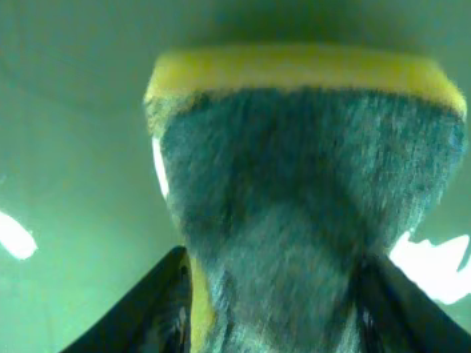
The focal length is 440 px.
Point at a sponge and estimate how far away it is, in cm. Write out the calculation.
Pixel: (307, 132)
Endpoints: (166, 199), (439, 197)
Size in the image = sqrt((439 - 166)^2 + (199 - 197)^2) = 273 px
True size: about 4.8 cm
Depth = focal length * true size / size in the image = 440 * 4.8 / 273 = 7.7 cm
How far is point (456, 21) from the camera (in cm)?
9.0
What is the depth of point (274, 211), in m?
0.075
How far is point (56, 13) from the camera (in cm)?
8.9
